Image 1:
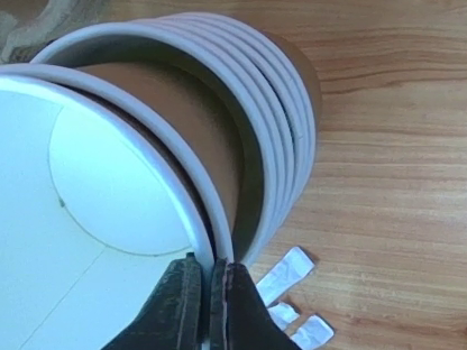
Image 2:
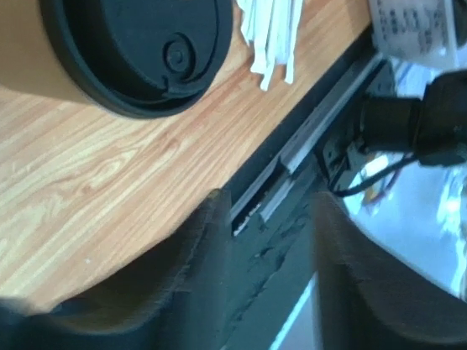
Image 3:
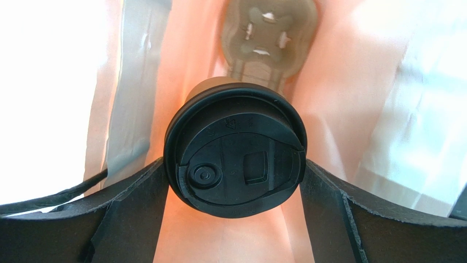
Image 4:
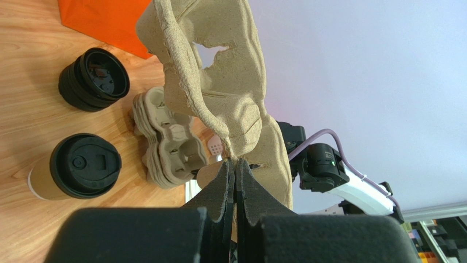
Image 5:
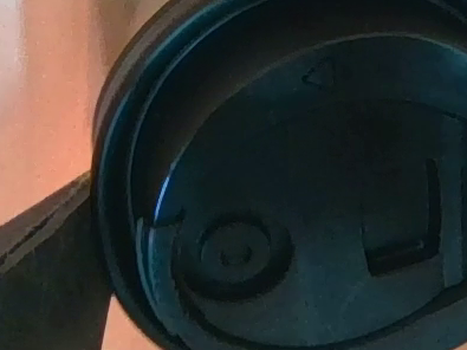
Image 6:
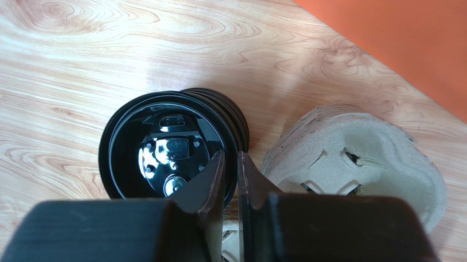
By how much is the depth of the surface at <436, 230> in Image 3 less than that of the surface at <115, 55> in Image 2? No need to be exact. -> 0.14 m.
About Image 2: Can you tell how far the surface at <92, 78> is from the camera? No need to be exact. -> 0.19 m.
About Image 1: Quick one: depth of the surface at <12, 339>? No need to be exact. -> 0.18 m.
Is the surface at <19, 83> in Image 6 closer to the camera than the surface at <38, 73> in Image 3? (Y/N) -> N.
